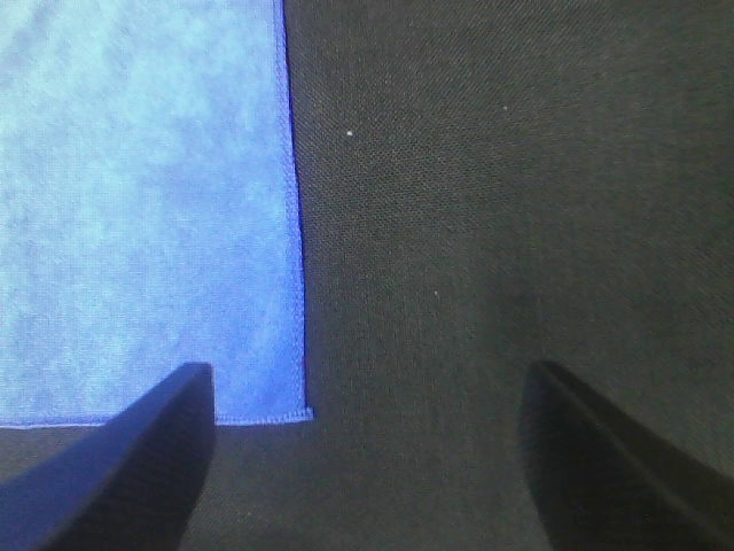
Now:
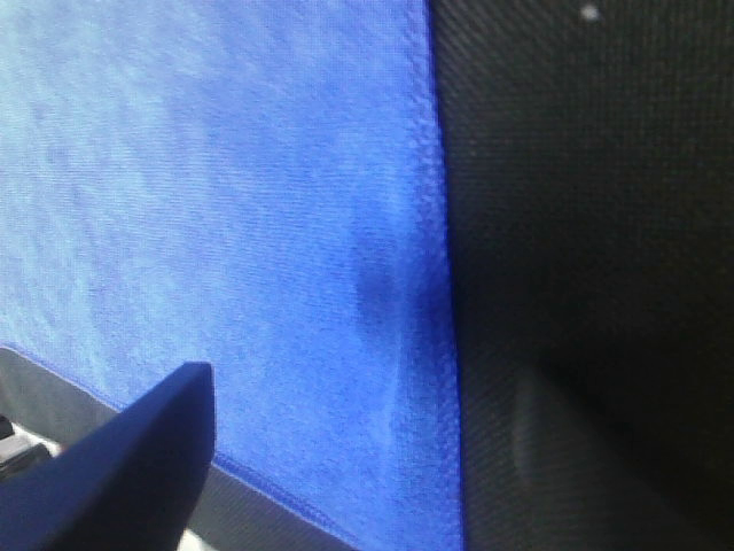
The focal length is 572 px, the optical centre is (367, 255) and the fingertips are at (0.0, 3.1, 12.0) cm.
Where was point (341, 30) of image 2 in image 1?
[251, 139]
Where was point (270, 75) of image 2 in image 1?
[210, 159]
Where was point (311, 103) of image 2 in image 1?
[233, 171]
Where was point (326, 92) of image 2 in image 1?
[241, 165]
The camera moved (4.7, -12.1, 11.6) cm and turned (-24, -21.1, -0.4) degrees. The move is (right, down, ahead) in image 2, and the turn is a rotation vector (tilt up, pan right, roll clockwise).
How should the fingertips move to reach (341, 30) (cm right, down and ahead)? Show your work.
In image 1: (251, 139)
Lens distortion: small
Without the rotation = (251, 139) rotated by (24, 21.1, 0.4) degrees = (468, -153)
Disparity in y = -153 - 30 = -183 px
Pixels from centre = -153 - 255 = -408 px
Depth = (focal length · move down - pixels from centre · move ahead) / disparity = (572 · (-12.1) - (-408) · 11.6) / (-183) = (-6921.2 - (-4732.8)) / (-183) = -2188.4 / (-183) = 12.0 cm
Right of the camera = (x - centre x) · depth / focal length = (341 - 367) · 12.0 / 572 = -0.5 cm
Down from the camera = (y - centre y) · depth / focal length = (30 - 255) · 12.0 / 572 = -4.7 cm
From the fingertips = (right, down, depth) - fingertips = (-0.5, -4.7, 12.0) - (0.0, 3.1, 12.0) = (-0.5, -7.8, 0.0) cm
Between the fingers? no
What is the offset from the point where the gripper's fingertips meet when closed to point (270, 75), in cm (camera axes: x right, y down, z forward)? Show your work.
In image 1: (210, 159)
Lens distortion: small
Without the rotation = (210, 159) rotated by (24, 21.1, 0.4) degrees = (421, -118)
Disparity in y = -118 - 75 = -193 px
Pixels from centre = -118 - 255 = -373 px
Depth = (focal length · move down - pixels from centre · move ahead) / disparity = (572 · (-12.1) - (-373) · 11.6) / (-193) = (-6921.2 - (-4326.8)) / (-193) = -2594.4 / (-193) = 13.4 cm
Right of the camera = (x - centre x) · depth / focal length = (270 - 367) · 13.4 / 572 = -2.3 cm
Down from the camera = (y - centre y) · depth / focal length = (75 - 255) · 13.4 / 572 = -4.2 cm
From the fingertips = (right, down, depth) - fingertips = (-2.3, -4.2, 13.4) - (0.0, 3.1, 12.0) = (-2.3, -7.3, 1.4) cm
Between the fingers? no
